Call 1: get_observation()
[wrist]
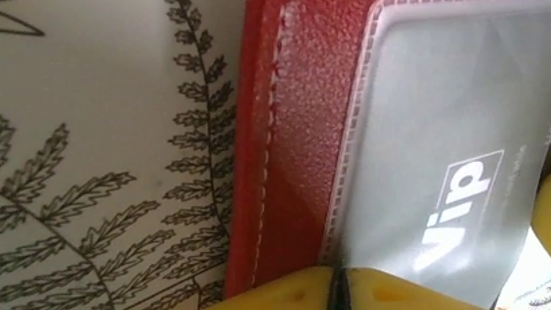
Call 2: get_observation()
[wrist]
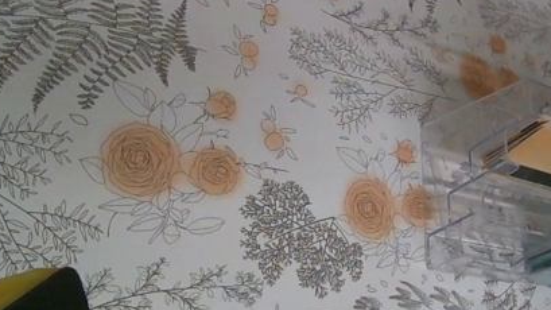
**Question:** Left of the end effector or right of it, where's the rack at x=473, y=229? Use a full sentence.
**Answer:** In this image, the rack at x=473, y=229 sits on the gripper's right.

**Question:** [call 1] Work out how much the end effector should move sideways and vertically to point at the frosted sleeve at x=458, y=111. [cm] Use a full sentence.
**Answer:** The end effector points straight at the frosted sleeve at x=458, y=111 after shifting 2.0 centimetres right and 3.1 centimetres up.

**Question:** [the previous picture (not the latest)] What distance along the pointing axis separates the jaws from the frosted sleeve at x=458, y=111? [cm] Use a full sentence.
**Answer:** Along where the gripper points, the separation between its tips and the frosted sleeve at x=458, y=111 is 1.1 centimetres.

